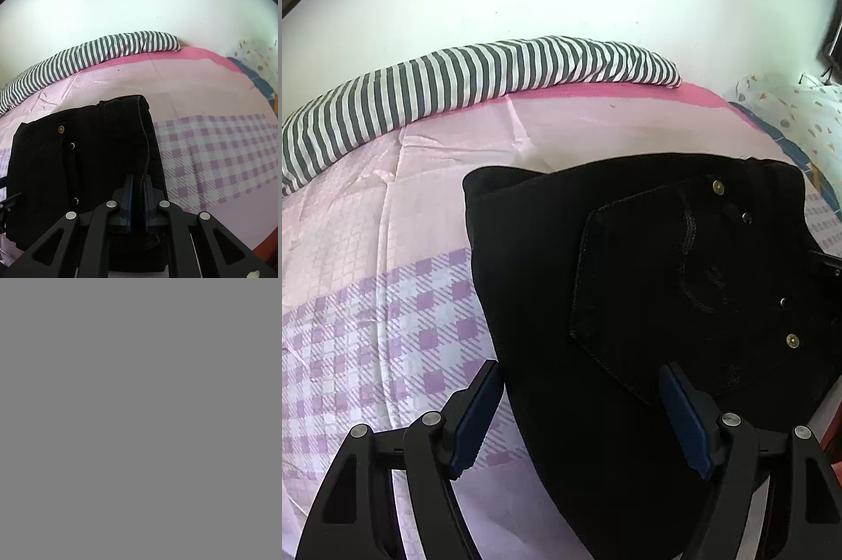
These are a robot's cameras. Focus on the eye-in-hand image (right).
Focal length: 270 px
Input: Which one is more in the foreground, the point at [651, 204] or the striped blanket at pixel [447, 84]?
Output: The point at [651, 204]
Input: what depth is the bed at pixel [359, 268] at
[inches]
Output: 6.4 in
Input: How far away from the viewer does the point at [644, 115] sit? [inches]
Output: 12.0 in
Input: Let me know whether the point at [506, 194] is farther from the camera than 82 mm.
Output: Yes
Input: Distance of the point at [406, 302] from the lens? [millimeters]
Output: 152 mm
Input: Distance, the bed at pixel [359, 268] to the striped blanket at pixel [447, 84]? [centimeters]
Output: 25.2 cm
